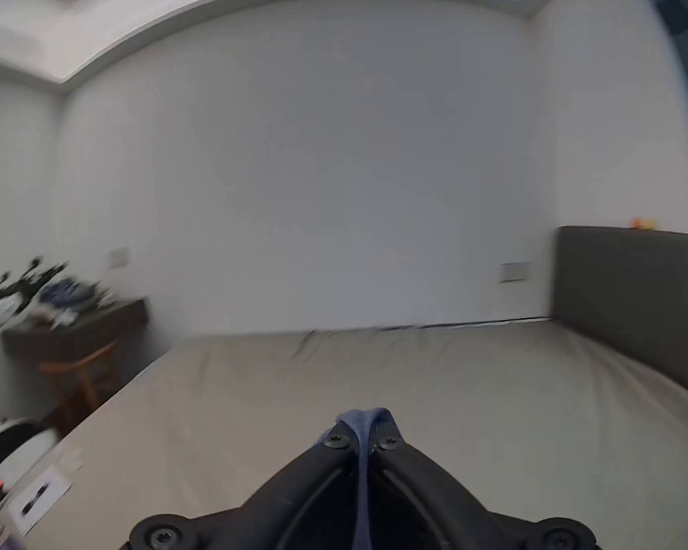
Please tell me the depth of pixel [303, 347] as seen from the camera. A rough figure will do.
47 inches.

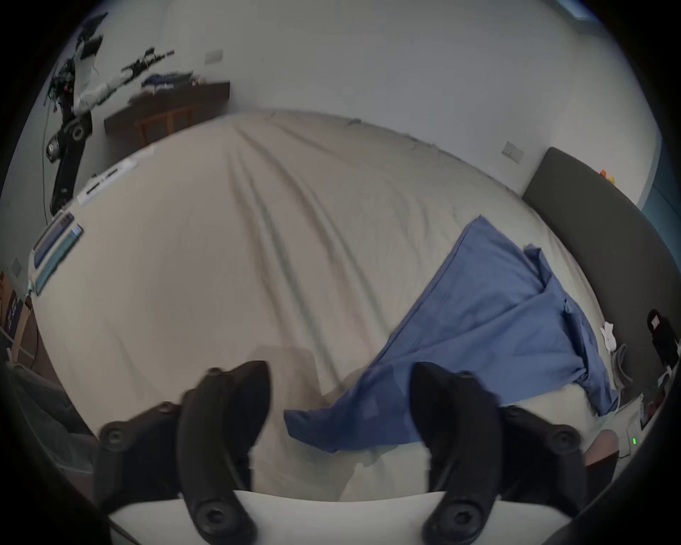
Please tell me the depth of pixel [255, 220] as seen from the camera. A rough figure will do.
9 inches.

